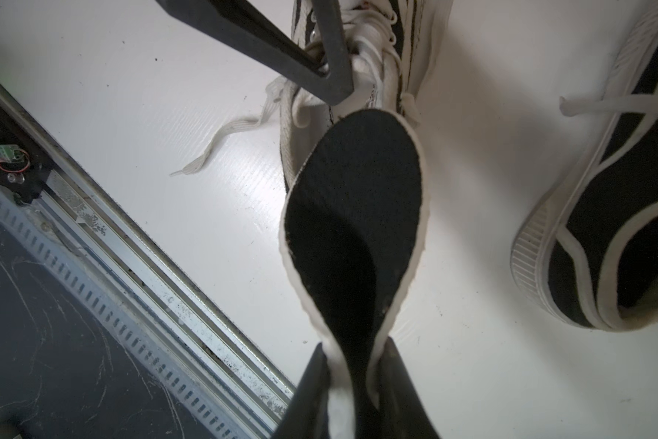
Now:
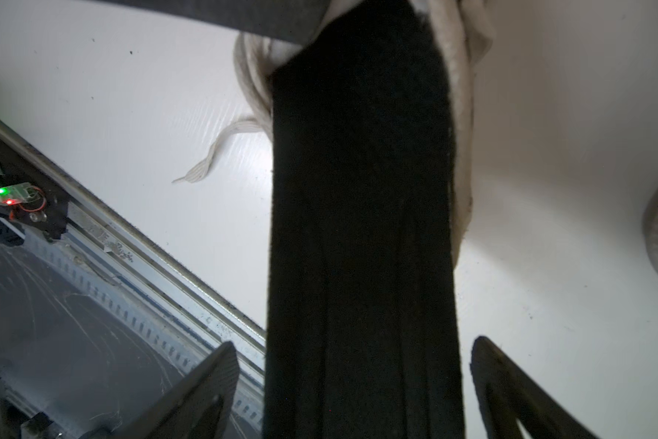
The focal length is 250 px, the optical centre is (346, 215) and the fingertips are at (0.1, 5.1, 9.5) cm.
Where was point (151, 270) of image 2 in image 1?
[123, 245]
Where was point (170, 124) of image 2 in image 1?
[177, 121]
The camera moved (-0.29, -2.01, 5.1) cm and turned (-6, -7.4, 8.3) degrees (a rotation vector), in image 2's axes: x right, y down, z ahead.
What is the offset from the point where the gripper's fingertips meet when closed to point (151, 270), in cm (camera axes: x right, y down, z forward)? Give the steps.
Match in image 1: (123, 245)
Lens distortion: small
Corrected for the turn = (123, 245) rotated by (6, 7.4, -8.3) degrees = (181, 243)
Shift in x = 181 − 151 = 30 px
Pixels from centre = 181 − 346 = -165 px
Depth = (focal length × move right − pixels from centre × move ahead) / shift = (250 × (-0.29) − (-165) × 5.1) / 30 = (-72.5 − (-841.5)) / 30 = 769 / 30 = 25.6 cm
Right of the camera ≈ -20.1 cm
Down from the camera ≈ 5.2 cm
Offset = (right, down, depth) − fingertips = (-20.1, 5.2, 25.6) − (0.1, 5.1, 9.5) = (-20.2, 0.1, 16.1) cm
Between the fingers? no
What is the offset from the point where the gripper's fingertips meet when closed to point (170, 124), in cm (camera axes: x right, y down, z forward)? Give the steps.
Match in image 1: (177, 121)
Lens distortion: small
Corrected for the turn = (177, 121) rotated by (6, 7.4, -8.3) degrees = (202, 121)
Shift in x = 202 − 170 = 32 px
Pixels from centre = 202 − 346 = -144 px
Depth = (focal length × move right − pixels from centre × move ahead) / shift = (250 × (-0.29) − (-144) × 5.1) / 32 = (-72.5 − (-734.4)) / 32 = 661.9 / 32 = 20.7 cm
Right of the camera ≈ -14.7 cm
Down from the camera ≈ -7.1 cm
Offset = (right, down, depth) − fingertips = (-14.7, -7.1, 20.7) − (0.1, 5.1, 9.5) = (-14.8, -12.2, 11.2) cm
Between the fingers? no
